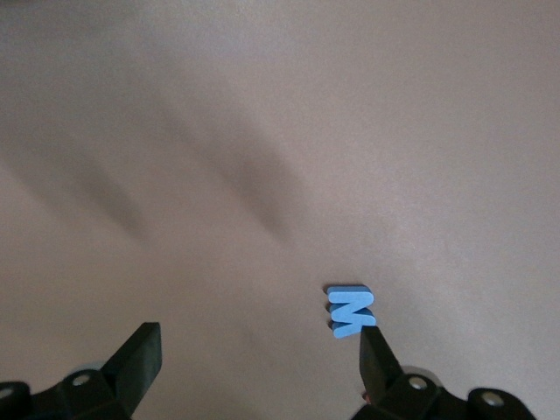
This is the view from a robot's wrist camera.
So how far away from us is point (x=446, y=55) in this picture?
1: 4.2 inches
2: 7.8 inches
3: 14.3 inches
2
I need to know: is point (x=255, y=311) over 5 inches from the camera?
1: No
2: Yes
2
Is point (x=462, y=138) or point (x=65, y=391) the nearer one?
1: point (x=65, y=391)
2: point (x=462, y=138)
1
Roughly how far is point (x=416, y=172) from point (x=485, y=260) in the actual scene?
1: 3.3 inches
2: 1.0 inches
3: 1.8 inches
1
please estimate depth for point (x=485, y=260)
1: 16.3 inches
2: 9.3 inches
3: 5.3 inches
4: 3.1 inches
2
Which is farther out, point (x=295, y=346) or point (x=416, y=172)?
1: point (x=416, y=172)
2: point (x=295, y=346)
2
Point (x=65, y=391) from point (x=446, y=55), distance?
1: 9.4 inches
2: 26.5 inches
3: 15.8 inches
1
